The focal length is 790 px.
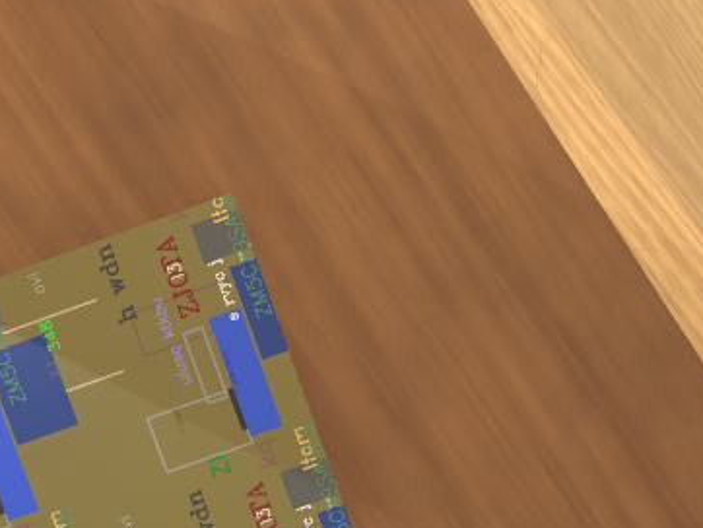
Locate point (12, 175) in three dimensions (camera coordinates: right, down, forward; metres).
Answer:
(-0.113, -0.030, 0.257)

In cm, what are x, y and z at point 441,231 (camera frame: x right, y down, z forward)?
(2.9, -1.0, 27.0)

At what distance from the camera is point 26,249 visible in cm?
25.7

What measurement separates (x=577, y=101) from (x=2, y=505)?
0.234 metres

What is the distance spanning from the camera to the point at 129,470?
0.825 feet

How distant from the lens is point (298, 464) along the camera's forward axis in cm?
25.6

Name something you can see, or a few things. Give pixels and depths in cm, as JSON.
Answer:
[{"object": "book", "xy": [32, 468], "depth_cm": 24.8}]

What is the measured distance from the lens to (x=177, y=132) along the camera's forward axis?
0.859 ft

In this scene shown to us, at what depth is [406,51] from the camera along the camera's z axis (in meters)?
0.268

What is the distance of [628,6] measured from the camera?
123.7 centimetres

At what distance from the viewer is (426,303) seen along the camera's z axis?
27.0 cm

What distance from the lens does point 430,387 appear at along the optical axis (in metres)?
0.270
